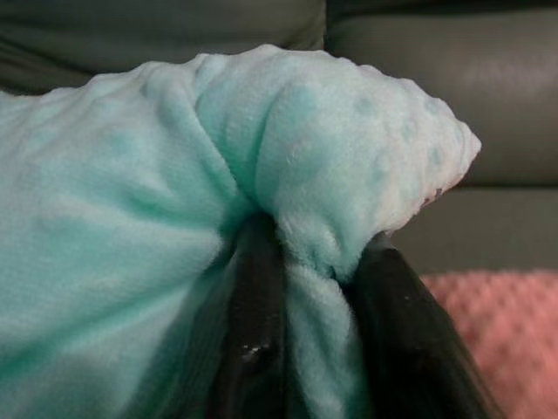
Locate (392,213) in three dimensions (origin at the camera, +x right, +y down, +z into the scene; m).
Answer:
(0.026, 0.002, 0.081)

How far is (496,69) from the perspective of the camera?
0.440 metres

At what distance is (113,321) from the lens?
7.8 centimetres

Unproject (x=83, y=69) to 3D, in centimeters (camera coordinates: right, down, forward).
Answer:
(-23.4, -16.4, 41.8)

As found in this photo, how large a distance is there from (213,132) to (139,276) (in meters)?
0.041

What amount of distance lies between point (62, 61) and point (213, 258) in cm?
43.4

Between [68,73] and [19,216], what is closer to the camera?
[19,216]

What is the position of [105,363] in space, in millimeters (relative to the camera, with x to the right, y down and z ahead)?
(-37, 33, 74)

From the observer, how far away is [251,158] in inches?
3.53

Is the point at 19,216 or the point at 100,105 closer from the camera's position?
the point at 19,216

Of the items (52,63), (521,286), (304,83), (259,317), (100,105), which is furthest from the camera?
(52,63)

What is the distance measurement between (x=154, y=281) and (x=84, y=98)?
7.9cm

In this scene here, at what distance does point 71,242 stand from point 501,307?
27.7 cm

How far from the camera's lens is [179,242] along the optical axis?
89 millimetres

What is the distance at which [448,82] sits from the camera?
17.57 inches

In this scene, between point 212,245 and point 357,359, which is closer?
point 357,359

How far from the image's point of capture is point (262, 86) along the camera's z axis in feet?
0.302

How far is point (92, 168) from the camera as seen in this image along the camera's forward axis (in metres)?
0.085

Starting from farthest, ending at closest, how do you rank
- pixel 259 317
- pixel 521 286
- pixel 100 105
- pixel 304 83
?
pixel 521 286 → pixel 100 105 → pixel 304 83 → pixel 259 317

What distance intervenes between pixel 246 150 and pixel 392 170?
3.6cm

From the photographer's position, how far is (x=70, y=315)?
0.243ft

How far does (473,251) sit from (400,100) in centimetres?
32.4

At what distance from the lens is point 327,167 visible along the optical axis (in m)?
0.077
